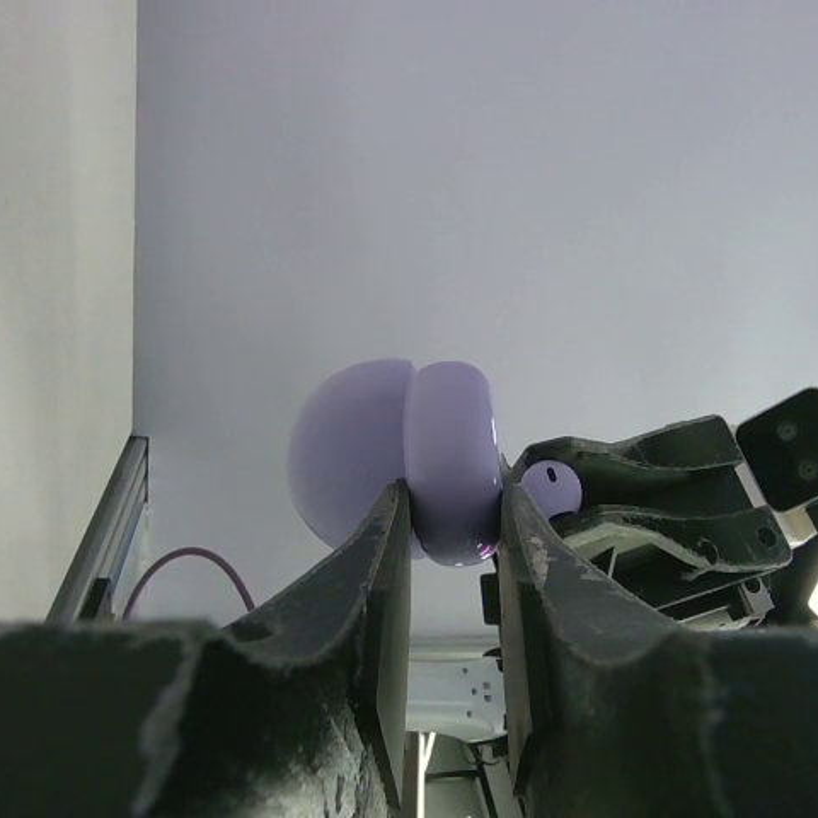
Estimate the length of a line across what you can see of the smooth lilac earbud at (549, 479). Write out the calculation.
Actual size: about 1.6 cm
Endpoints: (537, 462), (573, 512)
Size in pixels = sqrt((573 - 537)^2 + (512 - 462)^2) = 62 px
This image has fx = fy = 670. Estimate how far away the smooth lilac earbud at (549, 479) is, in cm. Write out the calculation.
Distance = focal length * actual size / size in pixels = 670 * 1.6 / 62 = 17.3 cm
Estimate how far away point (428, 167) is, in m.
0.656
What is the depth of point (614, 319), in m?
0.783
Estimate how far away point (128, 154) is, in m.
0.508
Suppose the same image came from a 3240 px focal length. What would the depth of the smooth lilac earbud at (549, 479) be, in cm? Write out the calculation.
Distance = focal length * actual size / size in pixels = 3240 * 1.6 / 62 = 83.6 cm
